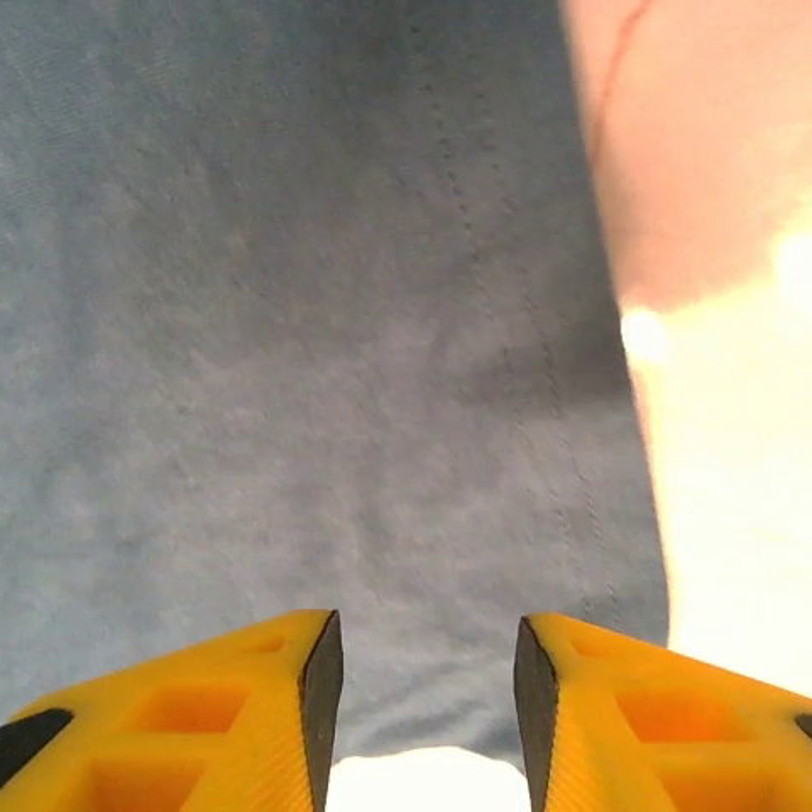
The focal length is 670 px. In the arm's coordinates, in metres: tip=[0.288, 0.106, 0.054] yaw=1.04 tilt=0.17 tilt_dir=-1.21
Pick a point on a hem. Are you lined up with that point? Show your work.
Hem: at (574, 474)
Spot straight below the gripper: (452, 459)
Offset right in the image: about 0.023 m
Offset up in the image: about -0.002 m
Image right, in the arm's axes = (cos(yaw), sin(yaw)) = (cos(1.04), sin(1.04)) = (0.506, 0.862)
Image up, in the arm's axes = (-sin(yaw), cos(yaw)) = (-0.862, 0.506)
Move = offset right * image right + offset up * image up = 0.023 * (0.506, 0.862) + (-0.002) * (-0.862, 0.506) = (0.013, 0.019) m
New position = tip + move = (0.288, 0.106) + (0.013, 0.019) = (0.301, 0.125) m
Length of the move = sqrt(0.013^2 + 0.019^2) = 0.023 m
Lined up (within 0.02 m)? 0.023 >= 0.02, so no
